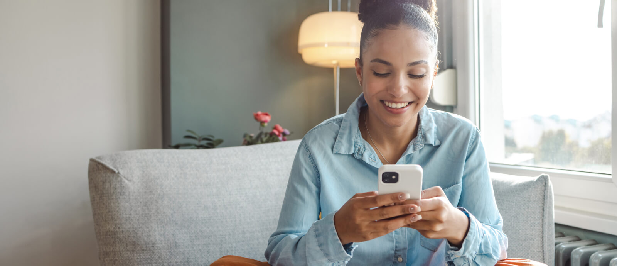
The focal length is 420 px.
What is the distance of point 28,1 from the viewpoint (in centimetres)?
182

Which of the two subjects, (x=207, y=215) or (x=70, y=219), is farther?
(x=70, y=219)

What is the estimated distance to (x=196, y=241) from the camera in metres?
1.07

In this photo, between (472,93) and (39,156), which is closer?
(472,93)

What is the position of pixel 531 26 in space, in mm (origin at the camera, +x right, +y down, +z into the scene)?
(715, -341, 1336)

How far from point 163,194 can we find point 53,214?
114 centimetres

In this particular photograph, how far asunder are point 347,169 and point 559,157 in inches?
31.9

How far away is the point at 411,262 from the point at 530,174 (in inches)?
26.9

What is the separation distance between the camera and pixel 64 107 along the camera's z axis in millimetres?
1913

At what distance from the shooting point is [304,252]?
746mm

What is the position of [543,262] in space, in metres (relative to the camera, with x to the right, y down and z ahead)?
(0.54, 0.29, 0.95)

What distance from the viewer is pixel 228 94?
2.20 meters

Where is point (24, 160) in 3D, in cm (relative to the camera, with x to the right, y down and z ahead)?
(-124, 12, 182)

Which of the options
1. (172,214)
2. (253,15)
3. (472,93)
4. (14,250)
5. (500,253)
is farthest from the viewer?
(253,15)

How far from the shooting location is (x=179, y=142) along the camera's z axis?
2090 mm

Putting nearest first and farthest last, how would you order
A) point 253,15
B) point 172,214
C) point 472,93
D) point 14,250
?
point 172,214
point 472,93
point 14,250
point 253,15

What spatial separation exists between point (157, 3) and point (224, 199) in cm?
148

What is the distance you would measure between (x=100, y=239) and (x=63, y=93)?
115 cm

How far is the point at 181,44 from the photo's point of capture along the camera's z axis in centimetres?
208

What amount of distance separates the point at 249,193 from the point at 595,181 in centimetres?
94

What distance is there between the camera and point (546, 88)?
130 centimetres

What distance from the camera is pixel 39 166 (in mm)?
1854

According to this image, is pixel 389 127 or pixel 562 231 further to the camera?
pixel 562 231
